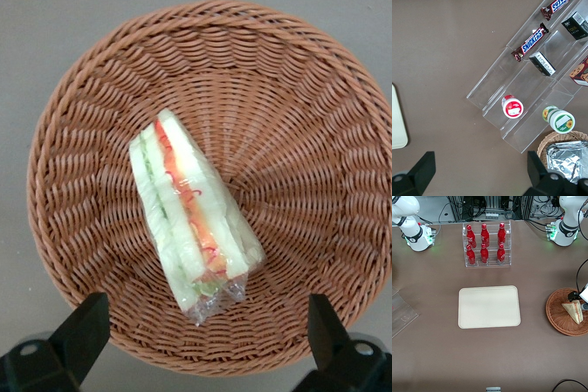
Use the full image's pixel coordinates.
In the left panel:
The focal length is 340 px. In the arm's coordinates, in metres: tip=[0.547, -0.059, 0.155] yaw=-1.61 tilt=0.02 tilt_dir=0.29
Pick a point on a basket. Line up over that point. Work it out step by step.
Basket: pixel (304, 177)
Going straight down, the gripper lands at: (214, 276)
Gap right in the picture: about 0.070 m
Gap up in the picture: about 0.043 m
Picture right, in the arm's axes = (cos(yaw), sin(yaw)) = (cos(-1.61), sin(-1.61)) = (-0.039, -0.999)
Picture up, in the arm's axes = (-sin(yaw), cos(yaw)) = (0.999, -0.039)
Move = gap right * picture right + gap up * picture up = 0.070 * (-0.039, -0.999) + 0.043 * (0.999, -0.039) = (0.040, -0.072) m
Target = tip + move = (0.547, -0.059) + (0.040, -0.072) = (0.587, -0.131) m
Distance to move = sqrt(0.040^2 + (-0.072)^2) = 0.082 m
Lined up before the move (within 0.02 m)? 0.082 >= 0.02, so no
